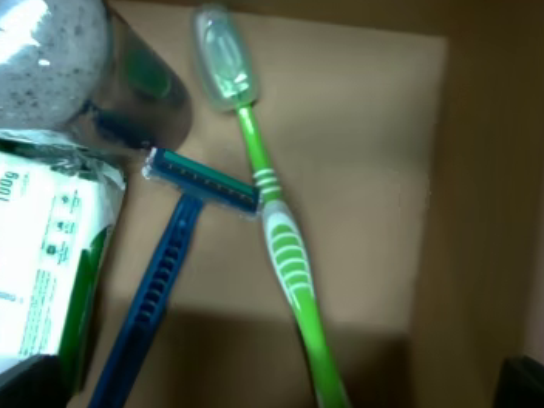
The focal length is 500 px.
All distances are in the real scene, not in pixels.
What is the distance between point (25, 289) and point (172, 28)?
108 millimetres

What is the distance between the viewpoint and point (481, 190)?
5.50 inches

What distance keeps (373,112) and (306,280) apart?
2.67 inches

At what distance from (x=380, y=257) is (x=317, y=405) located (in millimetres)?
61

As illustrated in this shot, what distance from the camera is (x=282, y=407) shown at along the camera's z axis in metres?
0.19

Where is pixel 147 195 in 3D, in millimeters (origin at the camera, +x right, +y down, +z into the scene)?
(-48, -3, 193)

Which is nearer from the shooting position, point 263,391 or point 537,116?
point 537,116

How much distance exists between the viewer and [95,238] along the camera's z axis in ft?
0.55

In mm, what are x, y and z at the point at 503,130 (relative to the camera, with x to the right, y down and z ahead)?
(60, -19, 129)

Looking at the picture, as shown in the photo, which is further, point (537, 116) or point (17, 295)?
point (17, 295)

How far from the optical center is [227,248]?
0.19 meters

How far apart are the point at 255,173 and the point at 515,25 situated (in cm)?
9.8

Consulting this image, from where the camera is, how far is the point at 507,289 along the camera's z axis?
11.5 cm

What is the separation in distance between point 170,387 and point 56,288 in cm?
6.1

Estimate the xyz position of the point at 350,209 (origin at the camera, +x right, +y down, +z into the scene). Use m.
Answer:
(0.030, 0.002, 0.191)

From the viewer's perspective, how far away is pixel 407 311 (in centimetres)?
19.1

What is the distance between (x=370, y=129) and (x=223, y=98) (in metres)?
0.06

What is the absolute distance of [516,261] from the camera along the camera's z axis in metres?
0.11

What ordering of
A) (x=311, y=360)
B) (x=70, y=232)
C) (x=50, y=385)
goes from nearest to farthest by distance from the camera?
(x=50, y=385) → (x=70, y=232) → (x=311, y=360)

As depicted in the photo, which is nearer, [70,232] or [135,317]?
[70,232]

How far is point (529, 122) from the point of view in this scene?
115mm

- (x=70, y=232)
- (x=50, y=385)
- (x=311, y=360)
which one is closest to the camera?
(x=50, y=385)

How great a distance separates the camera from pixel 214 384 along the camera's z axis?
0.638ft
